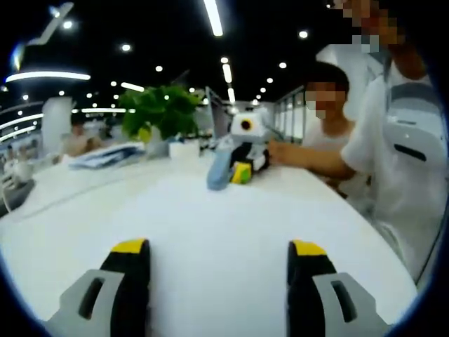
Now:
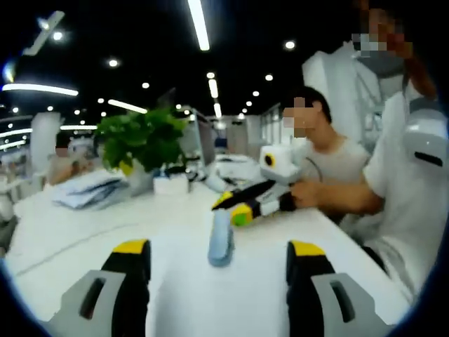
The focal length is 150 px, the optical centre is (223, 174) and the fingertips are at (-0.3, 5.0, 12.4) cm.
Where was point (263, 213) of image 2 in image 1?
[256, 168]
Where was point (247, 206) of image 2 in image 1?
[242, 163]
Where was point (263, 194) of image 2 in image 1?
[250, 152]
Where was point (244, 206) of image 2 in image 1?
[240, 164]
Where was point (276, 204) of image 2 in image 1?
[263, 158]
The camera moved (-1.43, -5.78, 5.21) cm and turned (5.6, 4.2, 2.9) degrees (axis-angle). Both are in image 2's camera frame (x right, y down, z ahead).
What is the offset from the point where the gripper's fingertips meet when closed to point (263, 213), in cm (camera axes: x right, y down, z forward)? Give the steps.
In image 1: (256, 168)
Lens distortion: too large to triangulate
Depth ≈ 24.3 cm
Right of the camera ≈ 6.7 cm
Down from the camera ≈ 6.7 cm
Offset = (right, down, depth) - fingertips = (6.7, 6.7, 24.3) - (-0.3, 5.0, 12.4) = (7.0, 1.7, 11.9) cm
Is that point where the fingertips would close? no
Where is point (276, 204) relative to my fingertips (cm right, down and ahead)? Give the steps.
In image 1: (263, 158)
Lens distortion: too large to triangulate
Depth ≈ 24.5 cm
Right of the camera ≈ 9.0 cm
Down from the camera ≈ 5.3 cm
Offset = (right, down, depth) - fingertips = (9.0, 5.3, 24.5) - (-0.3, 5.0, 12.4) = (9.3, 0.3, 12.1) cm
Is that point where the fingertips would close? no
